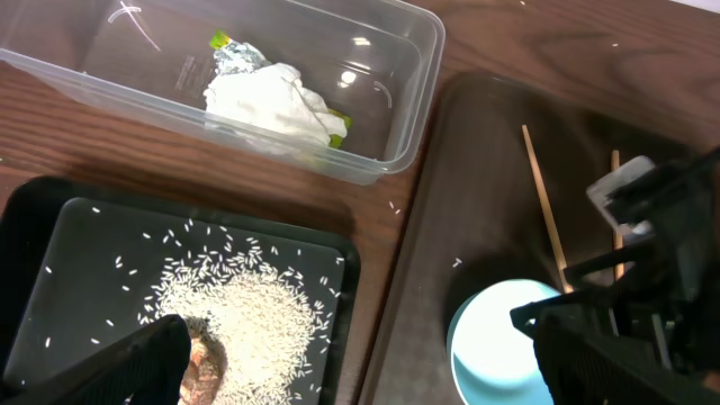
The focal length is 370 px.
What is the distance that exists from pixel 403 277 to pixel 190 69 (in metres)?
0.283

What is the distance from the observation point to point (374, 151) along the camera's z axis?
0.355 meters

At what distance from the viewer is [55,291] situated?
300 mm

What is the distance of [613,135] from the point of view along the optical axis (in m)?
0.388

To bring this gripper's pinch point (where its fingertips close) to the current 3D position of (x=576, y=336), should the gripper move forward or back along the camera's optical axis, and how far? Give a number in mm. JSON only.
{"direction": "back", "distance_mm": 17}

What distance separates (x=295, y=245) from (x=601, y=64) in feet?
1.275

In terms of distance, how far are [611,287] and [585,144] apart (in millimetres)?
220

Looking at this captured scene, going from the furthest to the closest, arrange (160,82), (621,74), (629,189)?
(621,74), (160,82), (629,189)

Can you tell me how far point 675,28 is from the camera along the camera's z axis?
1.397ft

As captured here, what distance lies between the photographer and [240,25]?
0.361m

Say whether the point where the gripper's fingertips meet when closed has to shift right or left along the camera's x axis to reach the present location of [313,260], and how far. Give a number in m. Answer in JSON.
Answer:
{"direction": "left", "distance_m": 0.043}

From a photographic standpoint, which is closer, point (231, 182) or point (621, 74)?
point (231, 182)

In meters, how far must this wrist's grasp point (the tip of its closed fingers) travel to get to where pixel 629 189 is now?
0.198

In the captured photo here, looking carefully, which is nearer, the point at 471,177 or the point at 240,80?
the point at 240,80

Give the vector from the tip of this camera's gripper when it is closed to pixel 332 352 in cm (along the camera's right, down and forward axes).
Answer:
(-2.5, 9.6, 22.2)

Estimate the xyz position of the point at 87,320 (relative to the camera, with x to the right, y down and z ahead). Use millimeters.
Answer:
(-228, 97, 299)

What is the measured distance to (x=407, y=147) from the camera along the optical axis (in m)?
0.257

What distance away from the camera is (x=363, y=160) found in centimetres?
25.9

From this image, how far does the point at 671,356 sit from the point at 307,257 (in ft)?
0.846

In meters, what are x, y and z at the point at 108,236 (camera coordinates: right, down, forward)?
(-0.219, 0.029, 0.312)

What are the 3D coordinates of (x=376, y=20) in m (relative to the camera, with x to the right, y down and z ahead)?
(0.012, -0.149, 0.298)

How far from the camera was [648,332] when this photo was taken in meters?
0.195

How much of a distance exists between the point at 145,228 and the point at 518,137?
36.6 cm

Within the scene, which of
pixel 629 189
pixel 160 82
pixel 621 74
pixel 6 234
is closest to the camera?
pixel 629 189

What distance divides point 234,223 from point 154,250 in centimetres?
7.1

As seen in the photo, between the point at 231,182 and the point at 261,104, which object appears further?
the point at 231,182

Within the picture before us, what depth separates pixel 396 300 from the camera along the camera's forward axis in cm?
33.2
